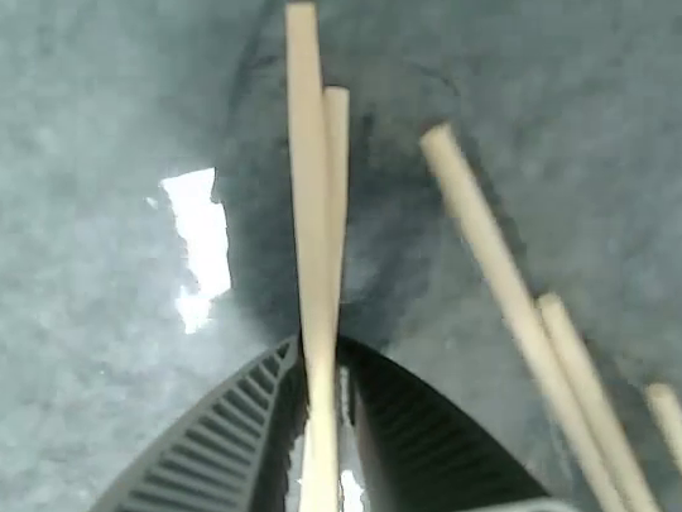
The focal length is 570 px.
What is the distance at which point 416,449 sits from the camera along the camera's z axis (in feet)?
0.301

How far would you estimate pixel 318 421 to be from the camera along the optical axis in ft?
0.387

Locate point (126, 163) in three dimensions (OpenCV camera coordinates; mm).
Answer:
(-36, -16, 98)

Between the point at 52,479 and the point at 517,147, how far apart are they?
0.429ft

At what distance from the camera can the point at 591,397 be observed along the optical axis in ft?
0.417

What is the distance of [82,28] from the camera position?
87 mm

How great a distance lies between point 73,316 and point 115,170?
0.112 feet

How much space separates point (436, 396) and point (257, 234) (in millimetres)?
44

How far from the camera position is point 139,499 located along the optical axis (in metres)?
0.083

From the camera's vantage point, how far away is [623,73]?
0.299 feet

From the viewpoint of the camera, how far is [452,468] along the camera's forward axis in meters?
0.087

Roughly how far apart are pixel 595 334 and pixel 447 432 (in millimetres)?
45

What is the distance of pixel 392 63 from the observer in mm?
90

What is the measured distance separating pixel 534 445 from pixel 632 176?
0.070m

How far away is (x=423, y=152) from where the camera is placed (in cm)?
9.8

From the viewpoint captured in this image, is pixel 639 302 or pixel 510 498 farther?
pixel 639 302

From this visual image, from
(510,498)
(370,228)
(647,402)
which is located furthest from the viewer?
(647,402)

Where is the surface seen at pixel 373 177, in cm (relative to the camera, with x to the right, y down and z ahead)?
(0.6, -1.4, 10.0)

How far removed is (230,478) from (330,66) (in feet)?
0.213

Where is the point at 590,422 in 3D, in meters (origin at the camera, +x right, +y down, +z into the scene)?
(0.058, 0.039, 0.132)

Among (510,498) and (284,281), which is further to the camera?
(284,281)

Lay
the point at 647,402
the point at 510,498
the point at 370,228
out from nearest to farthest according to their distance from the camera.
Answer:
the point at 510,498 → the point at 370,228 → the point at 647,402

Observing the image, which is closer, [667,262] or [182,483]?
[182,483]
